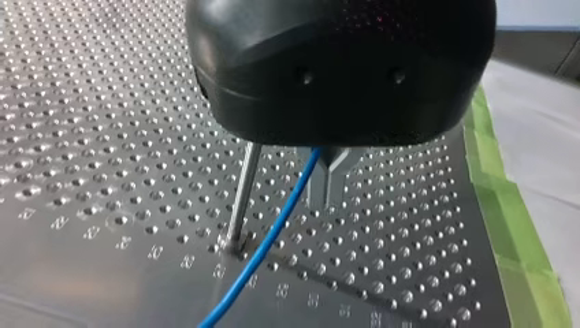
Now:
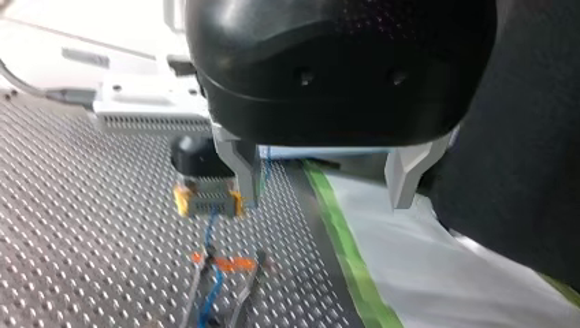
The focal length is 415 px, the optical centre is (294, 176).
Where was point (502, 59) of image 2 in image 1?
out of view
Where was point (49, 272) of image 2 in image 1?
[165, 79]
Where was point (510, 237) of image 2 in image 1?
out of view
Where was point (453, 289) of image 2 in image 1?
out of view
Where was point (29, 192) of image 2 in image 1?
[162, 17]
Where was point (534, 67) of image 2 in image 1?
out of view
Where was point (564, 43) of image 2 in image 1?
out of view
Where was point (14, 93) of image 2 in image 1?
out of view
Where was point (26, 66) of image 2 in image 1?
out of view
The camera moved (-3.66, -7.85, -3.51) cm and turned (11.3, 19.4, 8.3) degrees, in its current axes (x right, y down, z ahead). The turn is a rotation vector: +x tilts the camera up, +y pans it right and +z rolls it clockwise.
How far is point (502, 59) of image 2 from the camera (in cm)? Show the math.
Match in image 1: out of view, so can't triangulate
Depth by eye ≈ 75.3 cm
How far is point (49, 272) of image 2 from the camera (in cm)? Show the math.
Match in image 1: (165, 79)
Lens distortion: small
With the camera's turn undone = (165, 79) rotated by (-11.3, -19.4, -8.3) degrees = (-19, 187)
Shift in y = 187 − 272 = -85 px
Pixels from centre = 187 − 176 = 11 px
Depth = (focal length × move down − pixels from centre × move ahead) ÷ shift = (415 × (-7.85) − 11 × (-3.51)) ÷ (-85) = (-3257.75 − (-38.61)) ÷ (-85) = -3219.14 ÷ (-85) = 37.9 cm
